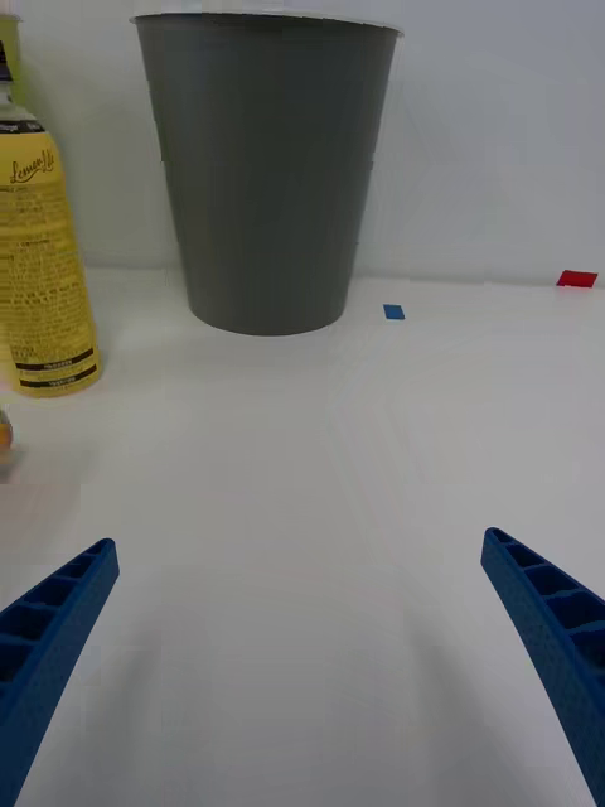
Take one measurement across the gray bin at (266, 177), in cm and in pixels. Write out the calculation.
Physical size ≈ 22.8 cm
Opposite edges: (256, 336), (268, 14)
Size in the image = sqrt((268 - 256)^2 + (336 - 14)^2) = 322 px
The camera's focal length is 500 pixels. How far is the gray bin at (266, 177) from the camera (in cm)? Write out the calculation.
Distance = focal length * physical size / size in the image = 500 * 22.8 / 322 = 35.4 cm
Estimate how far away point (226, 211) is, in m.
0.384
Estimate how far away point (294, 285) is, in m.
0.421
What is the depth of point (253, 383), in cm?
37.4
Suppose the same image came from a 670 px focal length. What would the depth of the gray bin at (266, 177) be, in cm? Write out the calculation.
Distance = focal length * physical size / size in the image = 670 * 22.8 / 322 = 47.4 cm
